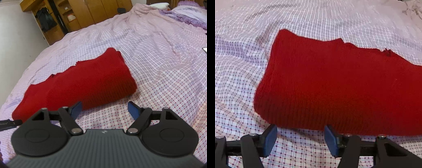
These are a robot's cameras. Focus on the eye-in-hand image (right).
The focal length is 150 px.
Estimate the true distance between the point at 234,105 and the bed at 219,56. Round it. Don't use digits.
fourteen centimetres

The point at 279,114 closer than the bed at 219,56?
yes

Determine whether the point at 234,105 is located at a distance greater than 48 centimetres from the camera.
no

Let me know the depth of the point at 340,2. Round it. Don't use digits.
sixty-six centimetres

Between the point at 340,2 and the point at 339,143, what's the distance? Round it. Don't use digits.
seventy-one centimetres

